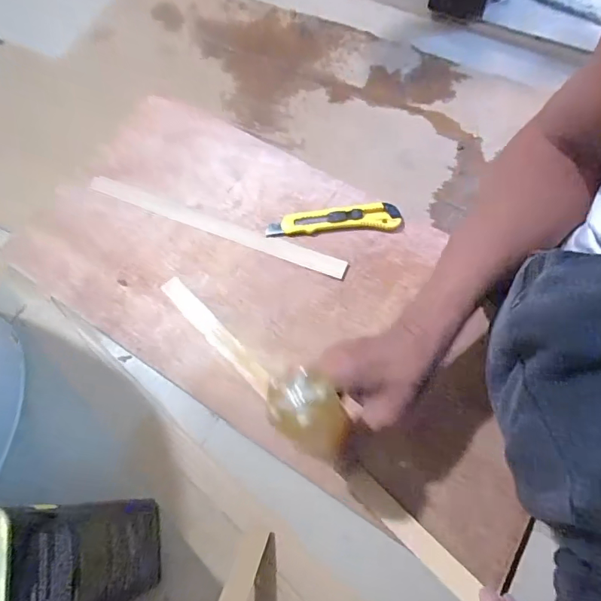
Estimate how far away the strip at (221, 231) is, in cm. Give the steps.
Edges: (91, 182), (346, 272)
Physical size across the view ~ 33.8 cm
Size in pixels = sqrt((346 - 91)**2 + (272 - 182)**2) = 270 px
Focal length ~ 450 px
Depth = focal length * physical size / size in pixels = 450 * 33.8 / 270 = 56.3 cm
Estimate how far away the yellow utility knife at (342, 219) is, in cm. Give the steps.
Edges: (268, 225), (403, 219)
Physical size across the view ~ 16.6 cm
Size in pixels = sqrt((403 - 268)**2 + (225 - 219)**2) = 135 px
Depth = focal length * physical size / size in pixels = 450 * 16.6 / 135 = 55.3 cm
